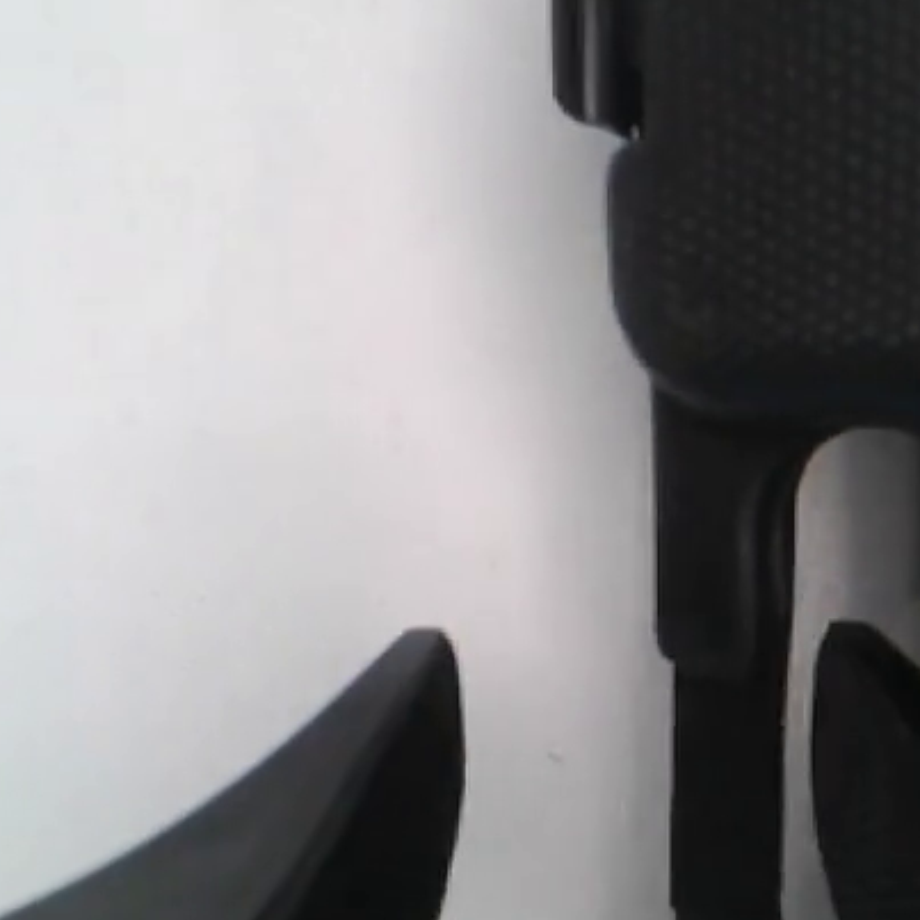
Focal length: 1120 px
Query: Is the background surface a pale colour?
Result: Yes, it is.
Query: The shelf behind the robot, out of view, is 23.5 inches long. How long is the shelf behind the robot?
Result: The shelf behind the robot is 23.5 inches long.
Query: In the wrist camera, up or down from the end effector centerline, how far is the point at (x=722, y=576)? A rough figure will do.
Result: The gripper's vertical error to the point at (x=722, y=576), expressed in its own frame, is 2 centimetres up.
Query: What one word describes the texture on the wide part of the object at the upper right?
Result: Dotted
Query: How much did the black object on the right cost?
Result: Can't tell from the photo.
